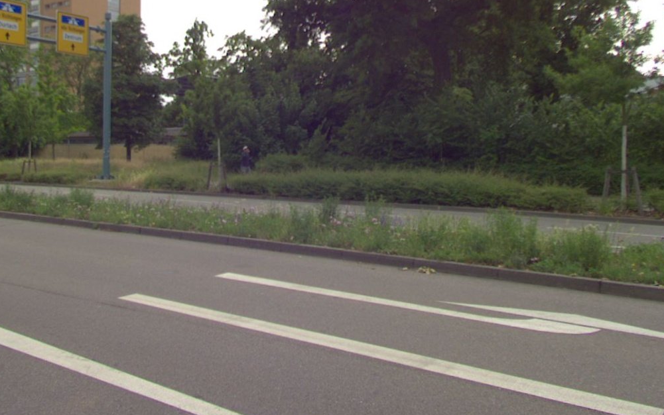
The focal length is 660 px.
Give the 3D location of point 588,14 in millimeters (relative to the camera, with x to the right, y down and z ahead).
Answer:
(16270, -12068, 44125)

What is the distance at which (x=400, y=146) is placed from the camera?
29.4 meters

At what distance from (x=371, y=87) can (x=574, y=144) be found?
10.5 meters

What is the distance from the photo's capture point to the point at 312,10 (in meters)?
30.4

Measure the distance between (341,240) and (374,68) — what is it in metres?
22.2

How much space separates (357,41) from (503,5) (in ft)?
20.5

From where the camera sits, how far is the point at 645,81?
695 inches

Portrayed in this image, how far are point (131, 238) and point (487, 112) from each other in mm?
18171

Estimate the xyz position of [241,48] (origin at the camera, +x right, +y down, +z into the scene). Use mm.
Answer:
(-6558, -11179, 46575)

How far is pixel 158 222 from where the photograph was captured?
35.7ft

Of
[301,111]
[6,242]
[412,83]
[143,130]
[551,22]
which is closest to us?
[6,242]

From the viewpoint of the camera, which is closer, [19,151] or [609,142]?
[609,142]

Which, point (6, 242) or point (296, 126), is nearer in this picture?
point (6, 242)

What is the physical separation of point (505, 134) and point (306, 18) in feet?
38.4

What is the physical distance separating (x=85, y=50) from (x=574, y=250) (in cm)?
2508

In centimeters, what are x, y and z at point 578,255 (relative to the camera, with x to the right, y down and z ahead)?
(265, 49, 780)

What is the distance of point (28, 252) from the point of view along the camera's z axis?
9.10 m

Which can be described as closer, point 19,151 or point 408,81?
point 408,81

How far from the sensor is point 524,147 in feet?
82.8

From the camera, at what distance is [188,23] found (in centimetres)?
4807

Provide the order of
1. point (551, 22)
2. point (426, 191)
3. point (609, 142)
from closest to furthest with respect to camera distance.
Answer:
point (426, 191), point (609, 142), point (551, 22)

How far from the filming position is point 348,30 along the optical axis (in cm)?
2722

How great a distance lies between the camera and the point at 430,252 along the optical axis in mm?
8512
